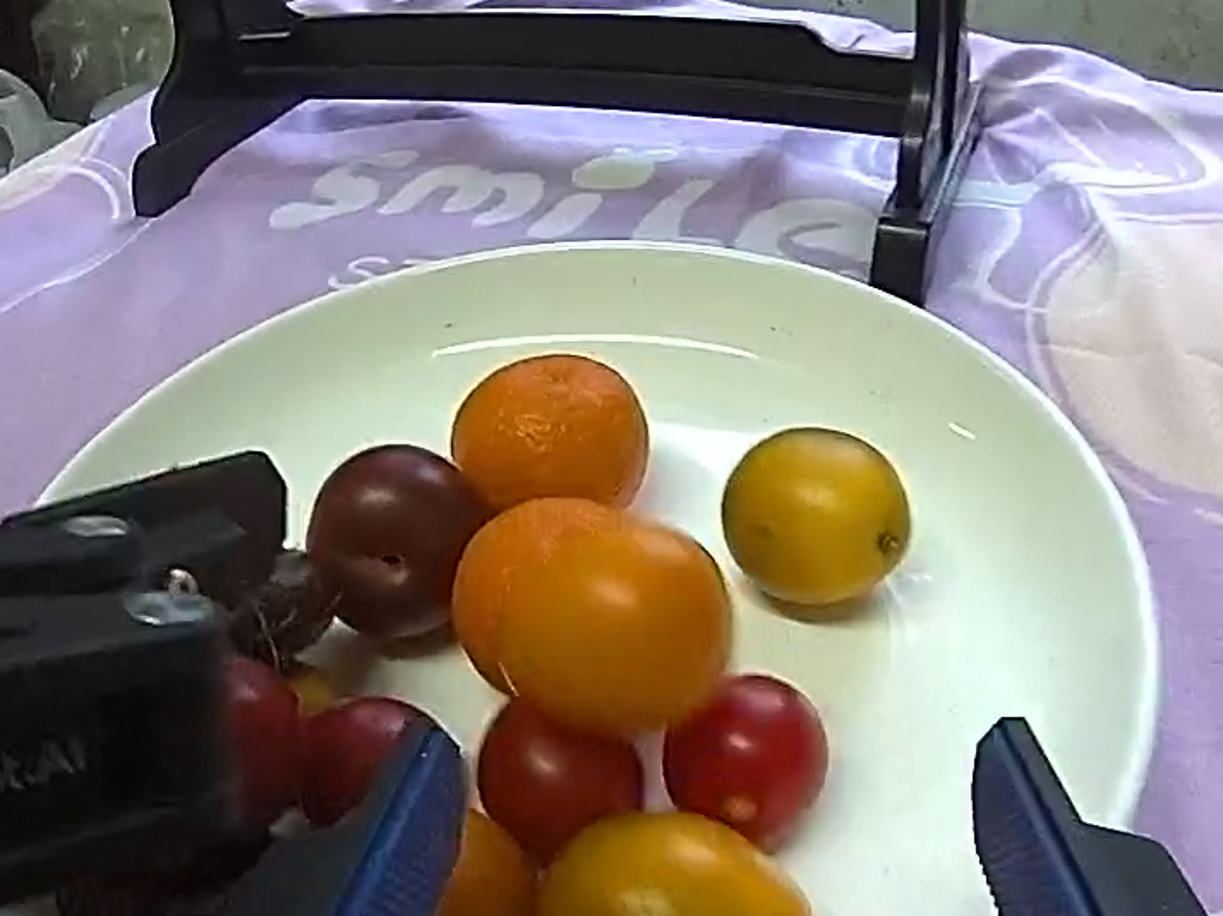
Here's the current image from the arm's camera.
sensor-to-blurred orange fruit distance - 6 in
